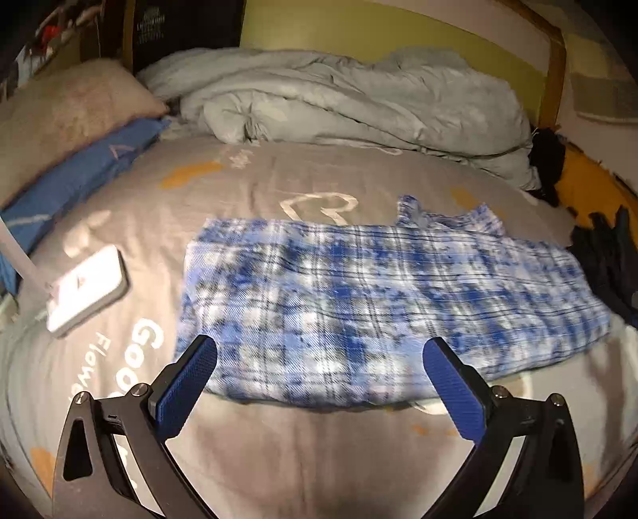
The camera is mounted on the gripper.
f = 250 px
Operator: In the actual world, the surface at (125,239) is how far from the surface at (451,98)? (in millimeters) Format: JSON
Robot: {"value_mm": 836}
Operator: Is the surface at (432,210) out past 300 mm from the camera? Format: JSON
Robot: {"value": true}
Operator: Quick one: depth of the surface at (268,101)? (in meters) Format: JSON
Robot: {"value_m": 0.501}
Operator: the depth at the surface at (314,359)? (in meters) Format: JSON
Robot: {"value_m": 0.156}
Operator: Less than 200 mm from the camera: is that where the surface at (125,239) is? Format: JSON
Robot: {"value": false}
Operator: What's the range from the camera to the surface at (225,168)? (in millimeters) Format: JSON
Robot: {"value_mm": 444}
